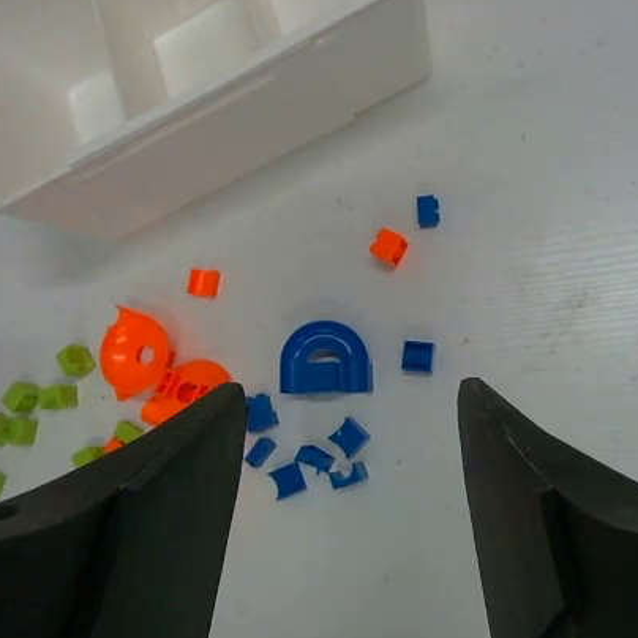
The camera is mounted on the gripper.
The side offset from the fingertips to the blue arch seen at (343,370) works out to 1.0cm left.
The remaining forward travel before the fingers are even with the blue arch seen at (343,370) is 11.3cm.
